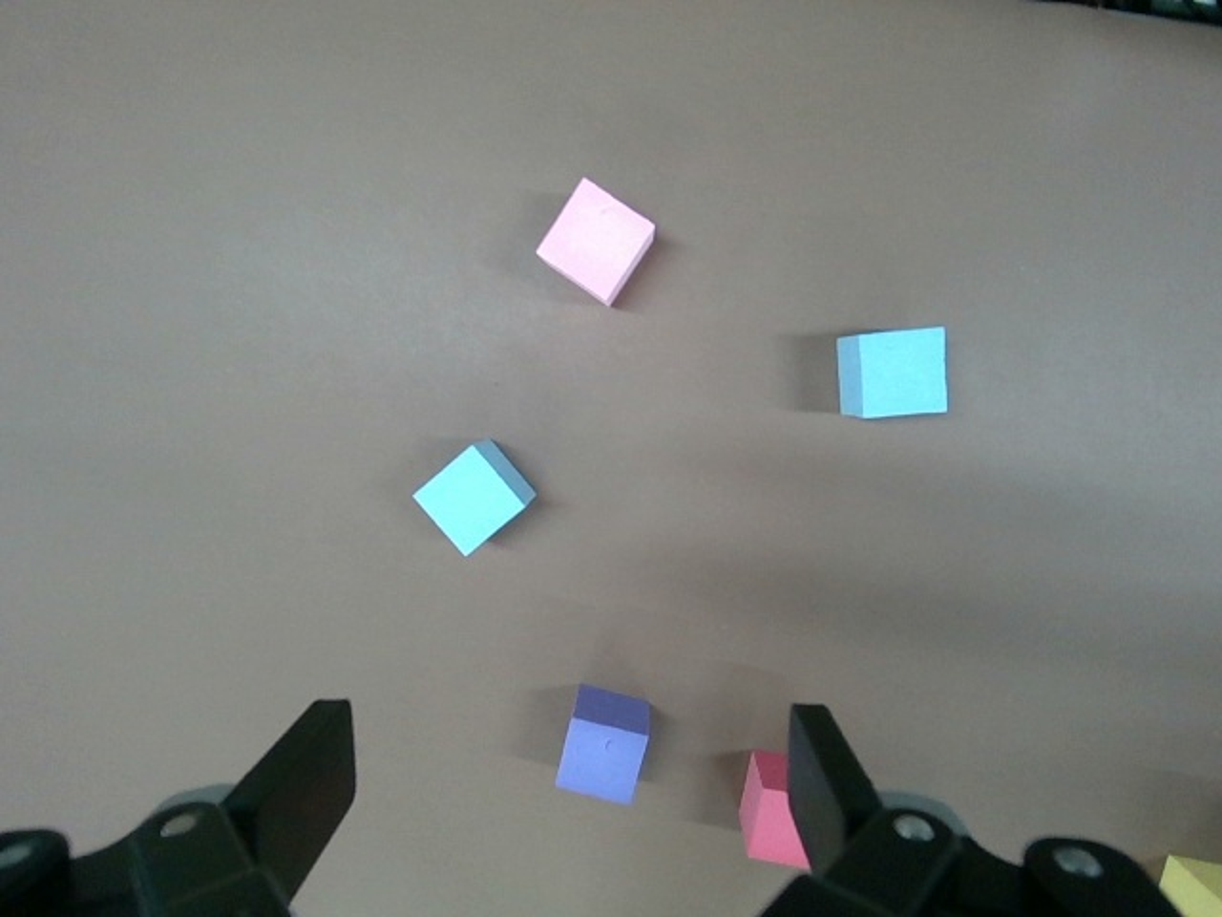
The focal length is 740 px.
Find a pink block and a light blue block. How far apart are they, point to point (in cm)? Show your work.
Pink block: at (596, 243), depth ≈ 52.0 cm
Light blue block: at (478, 491), depth ≈ 54.4 cm
Offset across the image ≈ 19.6 cm
Depth offset = 54.4 − 52.0 = 2.4 cm
Straight-line distance = √(offset across the image² + depth offset²) = √(19.6² + 2.4²) = 19.7 cm
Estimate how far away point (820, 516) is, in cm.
59.6
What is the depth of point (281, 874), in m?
0.12
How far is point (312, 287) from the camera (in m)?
0.59
